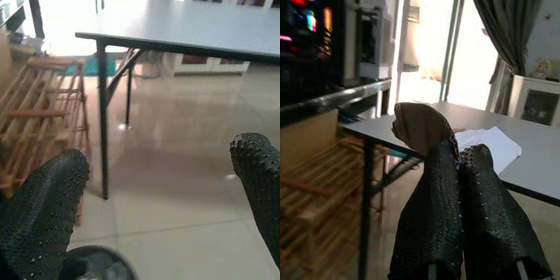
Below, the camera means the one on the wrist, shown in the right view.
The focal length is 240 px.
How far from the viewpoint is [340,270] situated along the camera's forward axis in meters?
0.995

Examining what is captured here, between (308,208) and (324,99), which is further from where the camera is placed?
(324,99)

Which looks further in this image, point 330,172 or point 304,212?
point 330,172

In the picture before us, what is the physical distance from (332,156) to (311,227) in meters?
0.390

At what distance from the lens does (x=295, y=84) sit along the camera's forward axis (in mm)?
998

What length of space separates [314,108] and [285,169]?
25.8cm

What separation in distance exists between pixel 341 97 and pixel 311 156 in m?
0.309

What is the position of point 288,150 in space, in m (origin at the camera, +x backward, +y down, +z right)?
(-0.921, 0.041, -0.494)

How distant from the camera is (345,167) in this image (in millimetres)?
949

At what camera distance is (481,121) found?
0.938m

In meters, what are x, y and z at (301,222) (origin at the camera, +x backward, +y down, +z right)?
(-0.681, 0.231, -0.328)

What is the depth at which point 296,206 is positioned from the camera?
72.6cm

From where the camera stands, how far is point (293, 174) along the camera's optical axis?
2.886ft

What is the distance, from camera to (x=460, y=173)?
75 millimetres

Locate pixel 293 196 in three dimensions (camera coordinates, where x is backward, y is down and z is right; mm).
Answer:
(-769, 177, -398)

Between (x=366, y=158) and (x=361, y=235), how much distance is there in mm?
297

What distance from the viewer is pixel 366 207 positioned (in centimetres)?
79.4

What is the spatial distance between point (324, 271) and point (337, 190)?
0.417 m

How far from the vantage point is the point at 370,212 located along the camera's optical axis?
0.809 metres

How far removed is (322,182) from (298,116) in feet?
0.873
